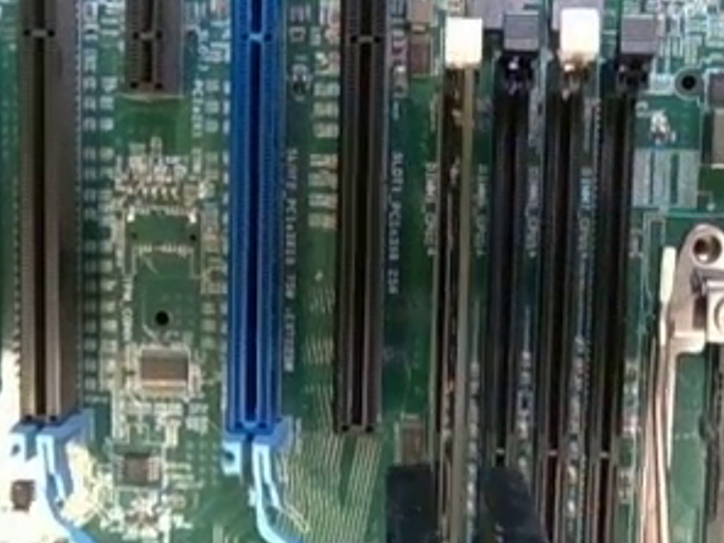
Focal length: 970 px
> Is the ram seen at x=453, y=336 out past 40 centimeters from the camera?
no
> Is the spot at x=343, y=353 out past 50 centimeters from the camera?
no
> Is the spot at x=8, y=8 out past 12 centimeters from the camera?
yes
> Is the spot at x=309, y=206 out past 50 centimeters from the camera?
no
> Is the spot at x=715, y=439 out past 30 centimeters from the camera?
no
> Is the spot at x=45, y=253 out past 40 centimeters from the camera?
no
